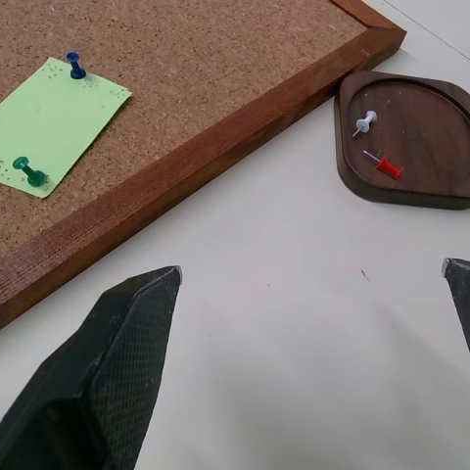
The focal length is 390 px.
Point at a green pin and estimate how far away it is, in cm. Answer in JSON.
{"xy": [27, 173], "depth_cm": 16.6}
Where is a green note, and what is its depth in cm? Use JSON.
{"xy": [46, 123], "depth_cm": 18.8}
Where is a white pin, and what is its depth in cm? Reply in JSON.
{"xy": [365, 121], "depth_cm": 21.4}
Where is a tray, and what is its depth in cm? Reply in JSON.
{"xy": [463, 176], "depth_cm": 21.3}
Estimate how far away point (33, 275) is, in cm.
15.2
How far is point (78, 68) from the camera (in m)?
0.201
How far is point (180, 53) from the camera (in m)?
0.223
